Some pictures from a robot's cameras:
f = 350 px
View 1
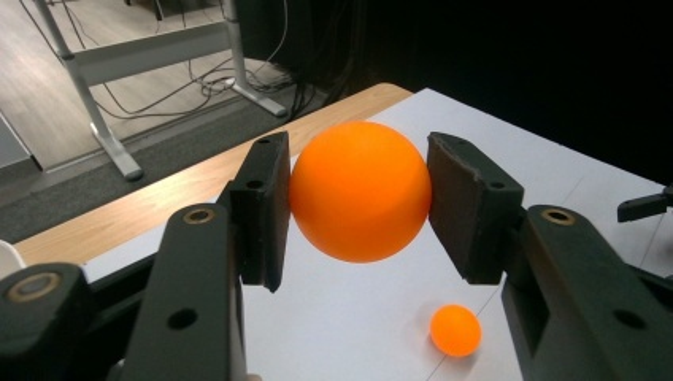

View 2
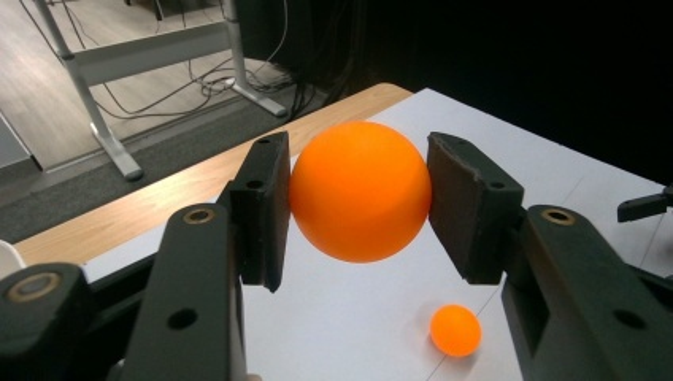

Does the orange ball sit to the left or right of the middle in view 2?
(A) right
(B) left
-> A
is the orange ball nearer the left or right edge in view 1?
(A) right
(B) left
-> A
